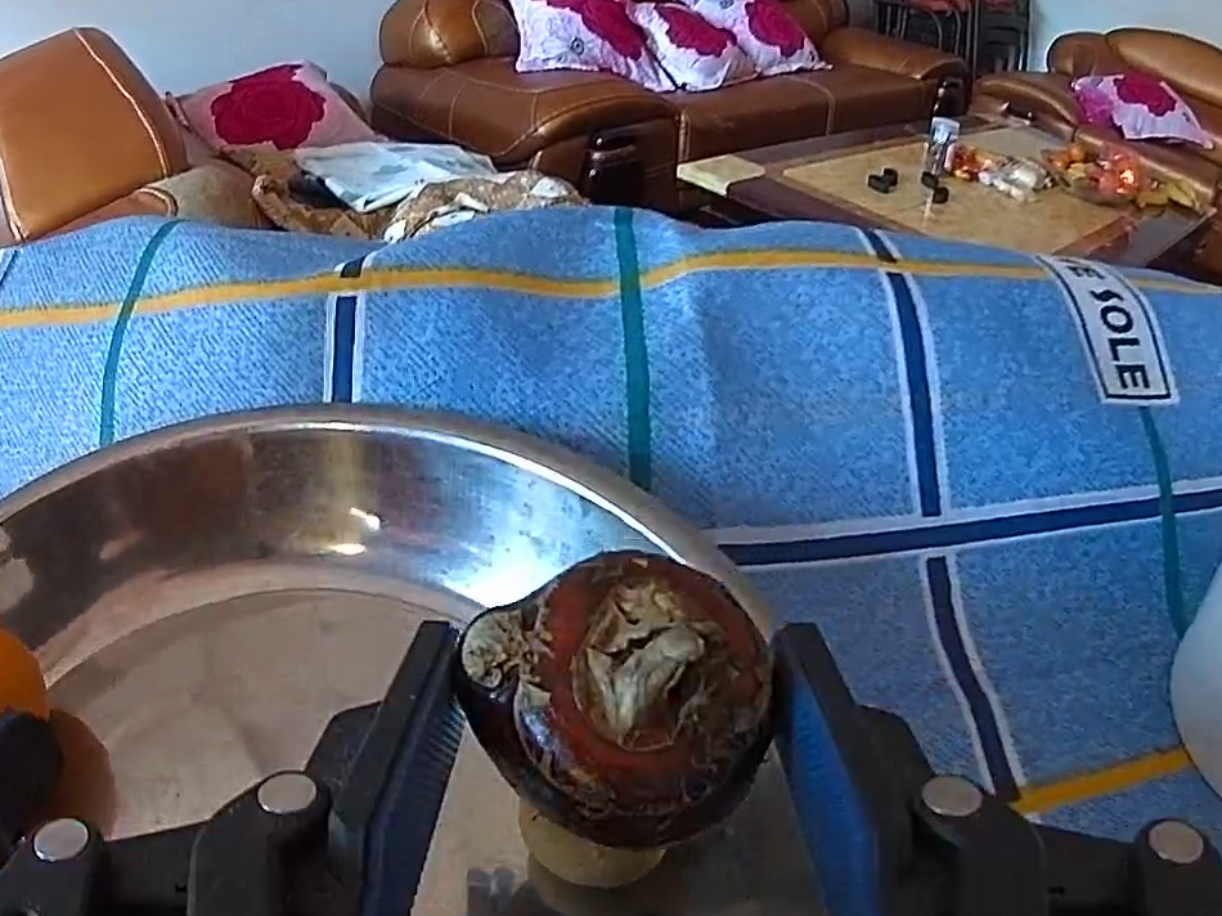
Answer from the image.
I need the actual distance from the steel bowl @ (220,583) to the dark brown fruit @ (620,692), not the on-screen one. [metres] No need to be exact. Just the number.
0.14

